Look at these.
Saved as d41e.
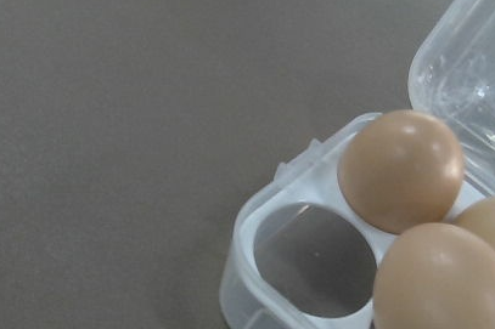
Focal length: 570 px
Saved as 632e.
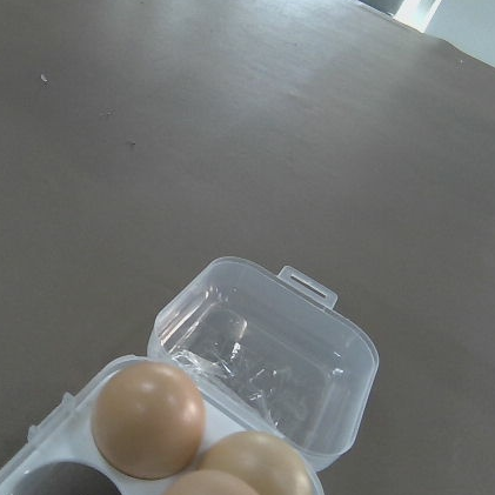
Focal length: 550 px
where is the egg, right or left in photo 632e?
left
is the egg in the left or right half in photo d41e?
right
